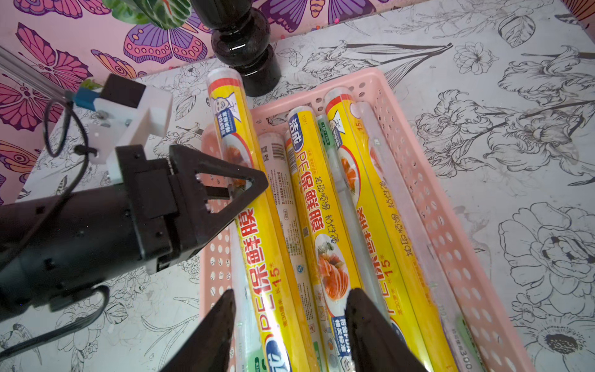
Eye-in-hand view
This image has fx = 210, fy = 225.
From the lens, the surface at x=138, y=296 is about 324mm away.
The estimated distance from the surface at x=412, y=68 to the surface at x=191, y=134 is 423mm.
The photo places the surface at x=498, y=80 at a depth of 304mm.
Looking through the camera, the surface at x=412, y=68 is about 350mm away.
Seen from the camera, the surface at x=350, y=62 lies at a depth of 390mm.
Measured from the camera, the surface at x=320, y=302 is 225mm away.
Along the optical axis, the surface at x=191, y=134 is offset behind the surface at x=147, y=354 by 140mm.
